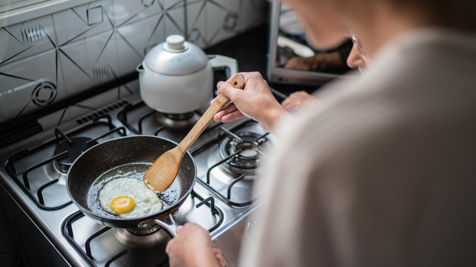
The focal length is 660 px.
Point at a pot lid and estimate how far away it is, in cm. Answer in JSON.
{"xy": [176, 56], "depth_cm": 135.2}
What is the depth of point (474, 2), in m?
0.746
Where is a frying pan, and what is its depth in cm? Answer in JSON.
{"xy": [123, 162], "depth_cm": 130.2}
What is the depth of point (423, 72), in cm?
74.6
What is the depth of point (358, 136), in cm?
75.4
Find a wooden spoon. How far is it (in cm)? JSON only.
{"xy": [176, 154], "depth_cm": 122.6}
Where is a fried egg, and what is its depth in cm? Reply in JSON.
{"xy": [129, 199], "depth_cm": 119.1}
